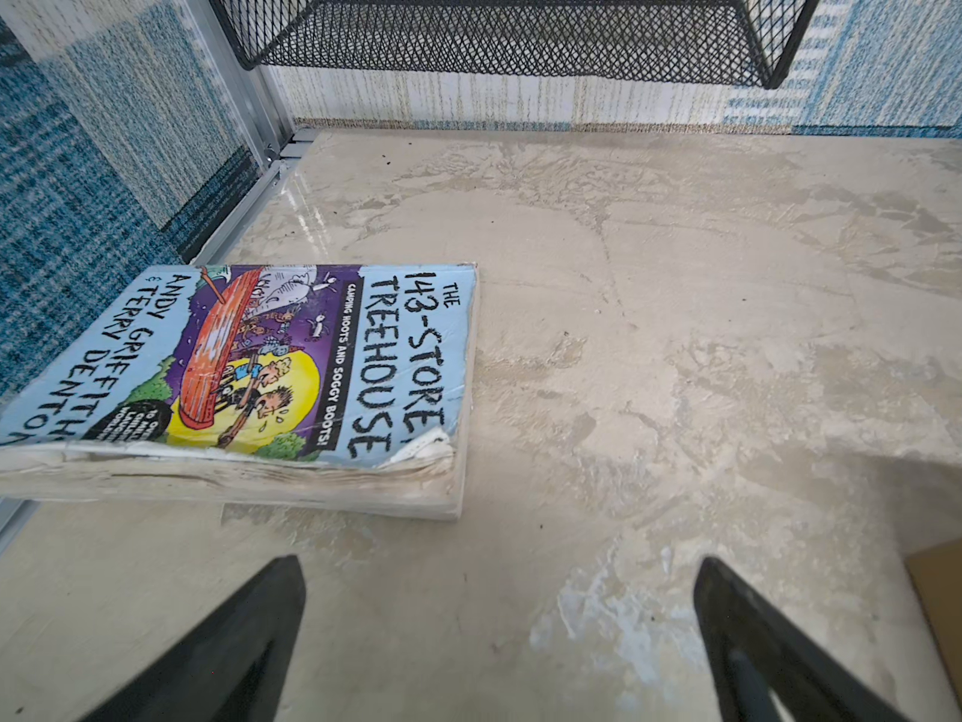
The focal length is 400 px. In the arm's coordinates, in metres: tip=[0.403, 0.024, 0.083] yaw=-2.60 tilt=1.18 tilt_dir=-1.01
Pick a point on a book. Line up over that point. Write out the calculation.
Book: at (262, 384)
Going straight down, the gripper lands at: (497, 631)
Gap right in the image: about -0.102 m
Gap up in the image: about 0.083 m
Image right, in the arm's axes = (cos(yaw), sin(yaw)) = (cos(-2.60), sin(-2.60)) = (-0.857, -0.516)
Image up, in the arm's axes = (-sin(yaw), cos(yaw)) = (0.516, -0.857)
Move = gap right * image right + gap up * image up = -0.102 * (-0.857, -0.516) + 0.083 * (0.516, -0.857) = (0.130, -0.018) m
Target = tip + move = (0.403, 0.024) + (0.130, -0.018) = (0.533, 0.006) m
Length of the move = sqrt(0.130^2 + (-0.018)^2) = 0.131 m
Lined up before moving (within 0.02 m)? 0.131 >= 0.02, so no
